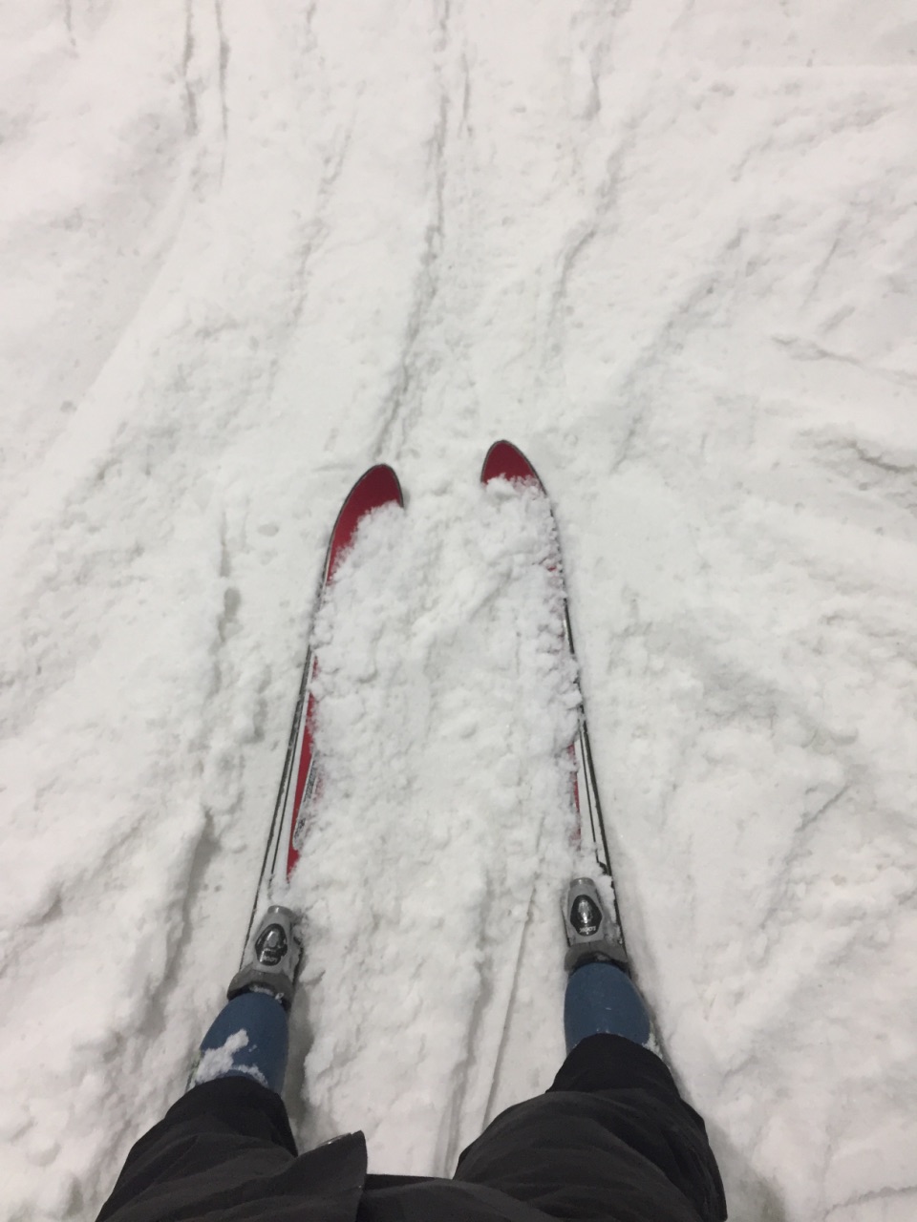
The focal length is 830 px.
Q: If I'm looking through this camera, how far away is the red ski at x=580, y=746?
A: Around 108.1 centimetres
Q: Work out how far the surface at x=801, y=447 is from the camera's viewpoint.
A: Around 111.7 centimetres
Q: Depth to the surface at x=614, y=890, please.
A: Around 105.5 centimetres
